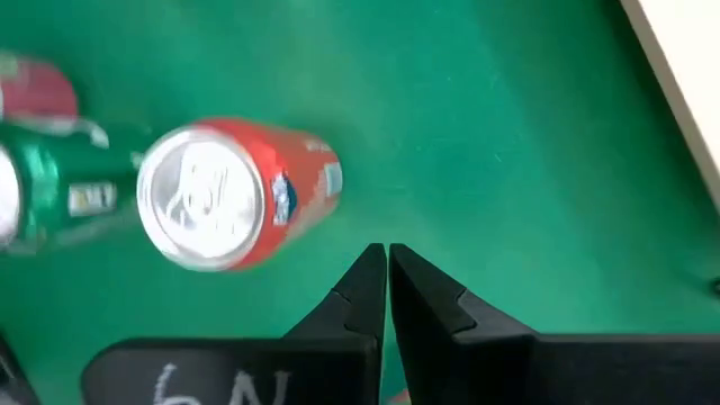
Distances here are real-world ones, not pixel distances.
The direct distance between pixel x=469, y=152 and pixel x=694, y=268 works out to 15.3 centimetres.
The camera depth at pixel x=155, y=39 is 26.6 centimetres.
The distance of pixel x=155, y=39 from pixel x=245, y=83 is about 7.8 centimetres.
Going straight from pixel x=240, y=253 to pixel x=151, y=135 covers 18.1 centimetres.
The range from the camera to pixel x=245, y=83 is 25.8 centimetres.
